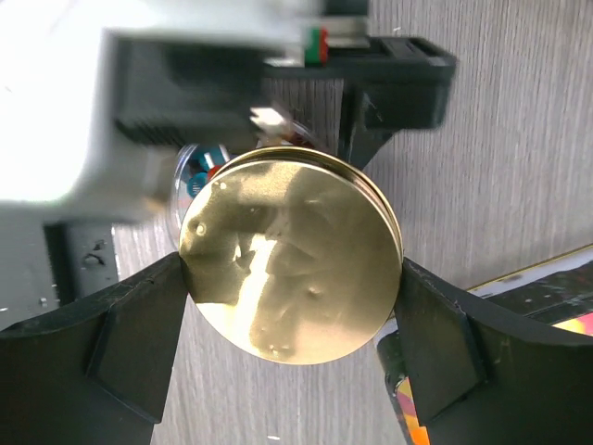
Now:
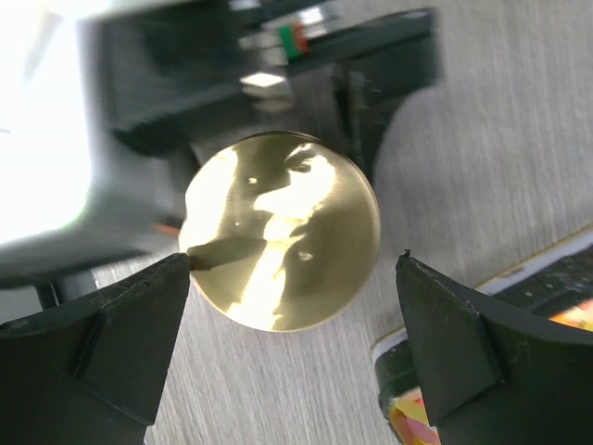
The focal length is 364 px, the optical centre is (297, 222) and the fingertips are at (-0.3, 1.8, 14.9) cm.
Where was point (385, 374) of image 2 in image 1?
[392, 353]
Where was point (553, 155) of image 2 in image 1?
[568, 182]
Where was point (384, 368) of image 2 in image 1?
[391, 348]
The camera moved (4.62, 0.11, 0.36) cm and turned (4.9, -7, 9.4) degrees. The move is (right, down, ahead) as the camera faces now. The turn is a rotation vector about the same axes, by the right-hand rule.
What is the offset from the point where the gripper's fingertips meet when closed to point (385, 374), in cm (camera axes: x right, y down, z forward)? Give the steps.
Same point in image 1: (392, 353)
Lens distortion: small
With the camera's turn undone = (392, 353) rotated by (-4.9, 7, -9.4) degrees = (470, 373)
Parallax in x = 470 - 385 = 85 px
Pixels from centre = 470 - 297 = 173 px
Depth = (focal length * move right - pixels from centre * move ahead) / parallax = (364 * 4.62 - 173 * 0.36) / 85 = (1681.68 - 62.28) / 85 = 1619.4 / 85 = 19.1 cm
Right of the camera = (x - centre x) * depth / focal length = (385 - 297) * 19.1 / 364 = 4.6 cm
Down from the camera = (y - centre y) * depth / focal length = (374 - 222) * 19.1 / 364 = 8.0 cm
From the fingertips = (right, down, depth) - fingertips = (4.6, 8.0, 19.1) - (-0.3, 1.8, 14.9) = (4.9, 6.2, 4.2) cm
Between the fingers? no
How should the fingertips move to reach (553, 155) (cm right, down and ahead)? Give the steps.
Same point in image 1: (568, 182)
Lens distortion: small
With the camera's turn undone = (568, 182) rotated by (-4.9, 7, -9.4) degrees = (631, 159)
Parallax in x = 631 - 553 = 78 px
Pixels from centre = 631 - 297 = 334 px
Depth = (focal length * move right - pixels from centre * move ahead) / parallax = (364 * 4.62 - 334 * 0.36) / 78 = (1681.68 - 120.24) / 78 = 1561.44 / 78 = 20.0 cm
Right of the camera ≈ 14.3 cm
Down from the camera ≈ -3.7 cm
From the fingertips = (right, down, depth) - fingertips = (14.3, -3.7, 20.0) - (-0.3, 1.8, 14.9) = (14.6, -5.5, 5.1) cm
Between the fingers? no
